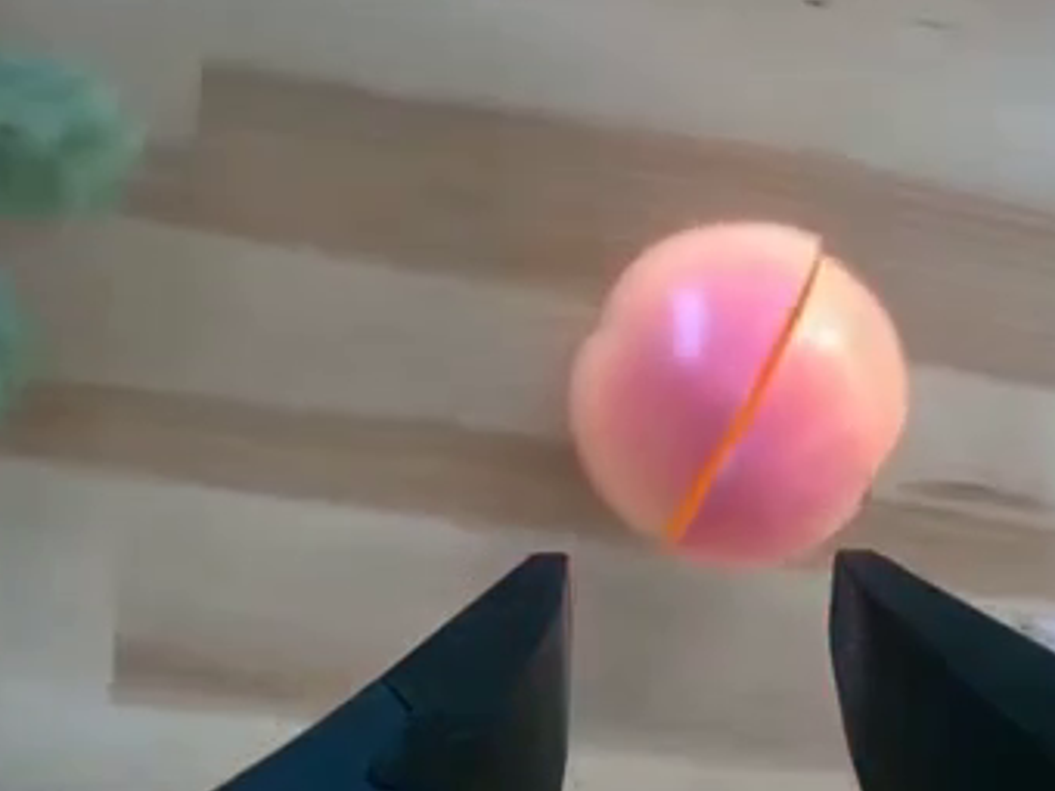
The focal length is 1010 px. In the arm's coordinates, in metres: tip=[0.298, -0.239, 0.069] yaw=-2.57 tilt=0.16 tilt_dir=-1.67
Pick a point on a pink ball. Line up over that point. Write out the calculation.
Pink ball: pixel (740, 373)
Going straight down, the gripper lands at: (658, 484)
Offset right in the image ≈ 0.011 m
Offset up in the image ≈ 0.017 m
Image right, in the arm's axes = (cos(yaw), sin(yaw)) = (cos(-2.57), sin(-2.57)) = (-0.841, -0.541)
Image up, in the arm's axes = (-sin(yaw), cos(yaw)) = (0.541, -0.841)
Move = offset right × image right + offset up × image up = 0.011 × (-0.841, -0.541) + 0.017 × (0.541, -0.841) = (0.000, -0.020) m
New position = tip + move = (0.298, -0.239) + (0.000, -0.020) = (0.298, -0.259) m
Distance to move = √(0.000² + (-0.020)²) = 0.02000 m
Lined up before the move (within 0.02 m)? 0.02000 ≥ 0.02, so no
